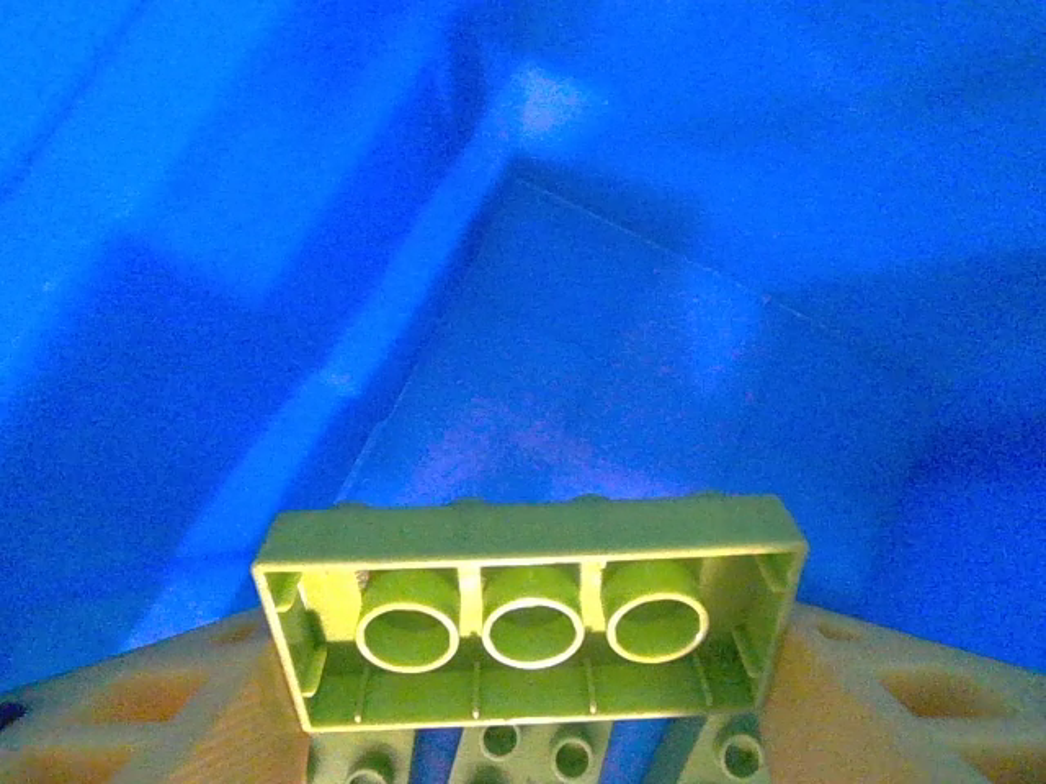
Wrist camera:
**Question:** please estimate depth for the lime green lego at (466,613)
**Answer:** 0.085 m

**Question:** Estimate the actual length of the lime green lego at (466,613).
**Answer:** 0.062 m

